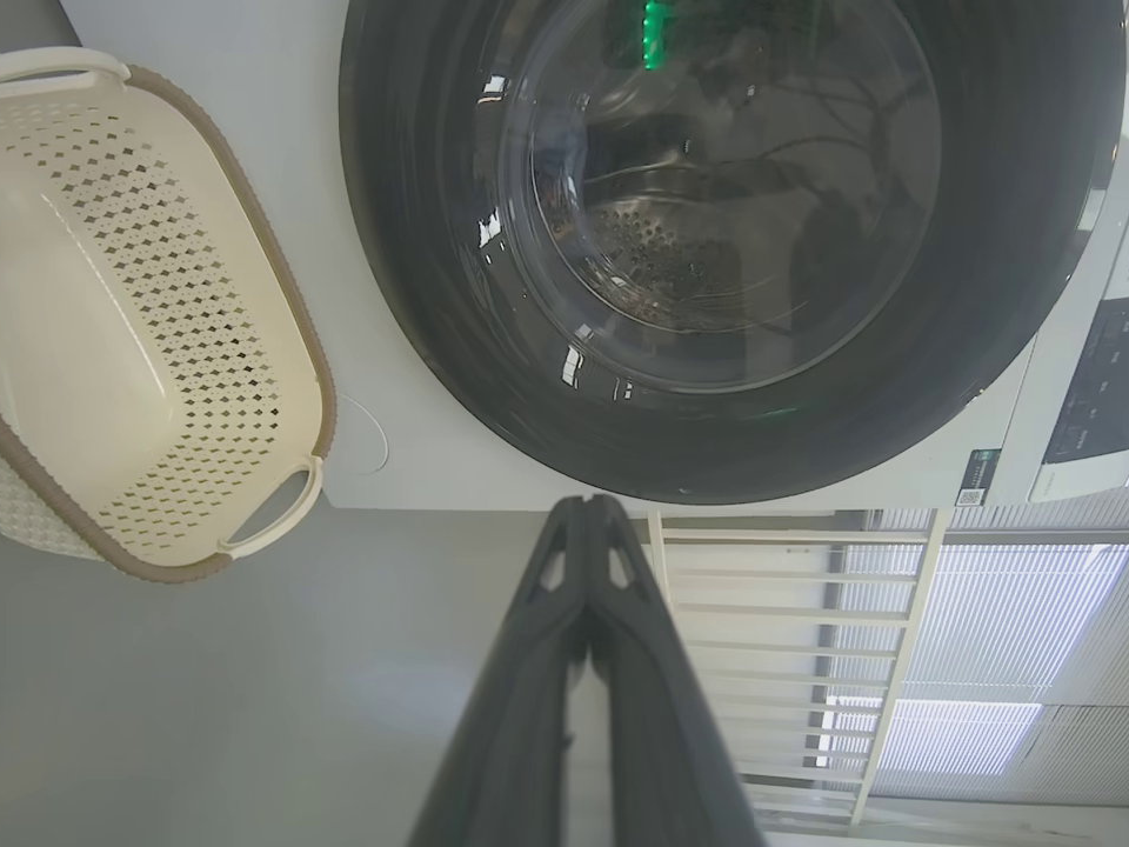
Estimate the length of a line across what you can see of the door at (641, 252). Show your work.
Actual size ≈ 45.7 cm
Edge pixels: (365, 252), (1075, 252)
Apparent size = 1075 − 365 = 710 px
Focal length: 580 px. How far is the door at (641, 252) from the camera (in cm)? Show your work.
Depth = focal length × actual size ÷ apparent size = 580 × 45.7 ÷ 710 = 37.3 cm
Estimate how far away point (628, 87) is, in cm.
38.5
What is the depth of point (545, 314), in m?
0.444
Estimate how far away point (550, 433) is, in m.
0.464
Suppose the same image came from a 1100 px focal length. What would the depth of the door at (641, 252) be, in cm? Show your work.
Depth = focal length × actual size ÷ apparent size = 1100 × 45.7 ÷ 710 = 70.8 cm
